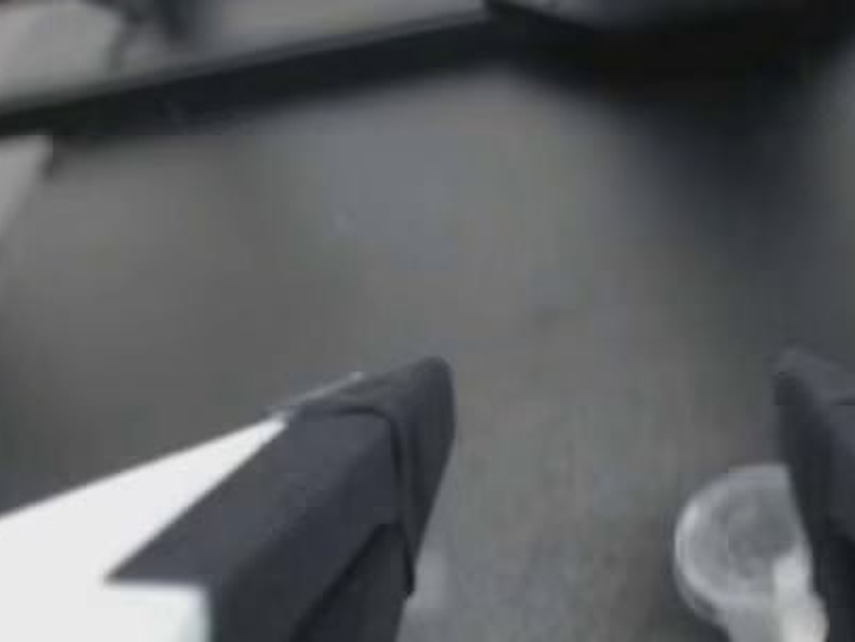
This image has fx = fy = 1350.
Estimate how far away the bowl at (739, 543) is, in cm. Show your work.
True span: about 4.1 cm
Edge pixels: (724, 632), (745, 467)
Span in pixels = sqrt((745 - 724)^2 + (632 - 467)^2) = 166 px
Depth = focal length * true span / span in pixels = 1350 * 4.1 / 166 = 33.3 cm
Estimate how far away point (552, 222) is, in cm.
51.8
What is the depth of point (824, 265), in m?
0.462
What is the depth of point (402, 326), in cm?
48.5
